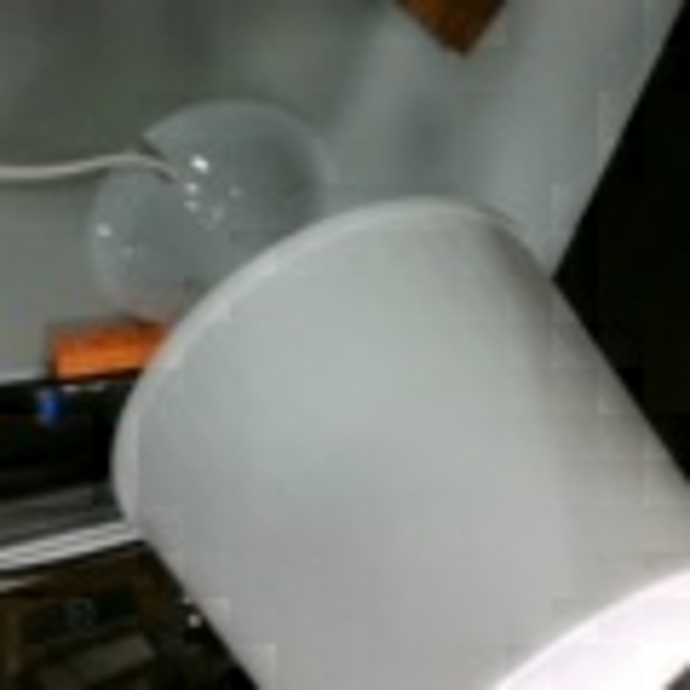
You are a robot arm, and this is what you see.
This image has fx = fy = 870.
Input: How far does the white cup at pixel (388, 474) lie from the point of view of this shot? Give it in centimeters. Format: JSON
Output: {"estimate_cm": 24.8}
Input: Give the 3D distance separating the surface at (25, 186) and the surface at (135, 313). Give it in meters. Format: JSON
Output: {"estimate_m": 0.087}
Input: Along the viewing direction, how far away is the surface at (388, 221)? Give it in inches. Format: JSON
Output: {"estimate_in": 11.1}
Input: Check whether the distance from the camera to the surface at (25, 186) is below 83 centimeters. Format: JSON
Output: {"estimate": true}
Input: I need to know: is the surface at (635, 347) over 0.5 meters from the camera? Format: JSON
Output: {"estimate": true}
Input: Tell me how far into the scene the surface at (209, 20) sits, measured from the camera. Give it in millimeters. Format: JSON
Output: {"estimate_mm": 383}
